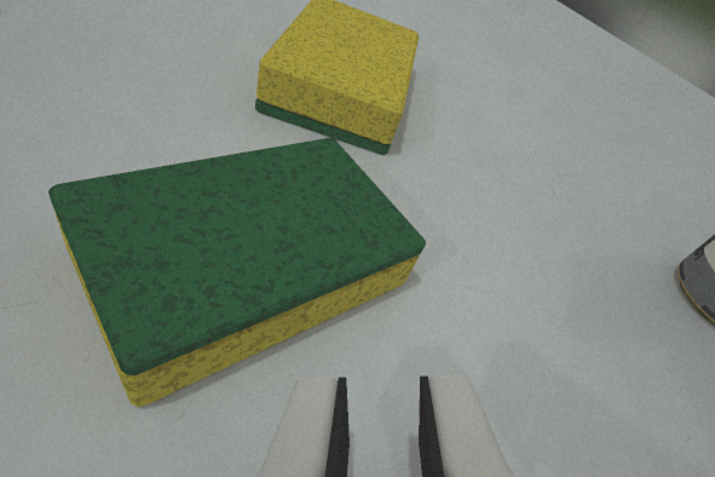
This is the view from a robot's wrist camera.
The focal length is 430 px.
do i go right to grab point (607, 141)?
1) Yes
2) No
1) Yes
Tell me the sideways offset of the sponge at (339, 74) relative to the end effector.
left: 2.0 centimetres
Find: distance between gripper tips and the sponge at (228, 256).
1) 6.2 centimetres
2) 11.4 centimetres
1) 6.2 centimetres
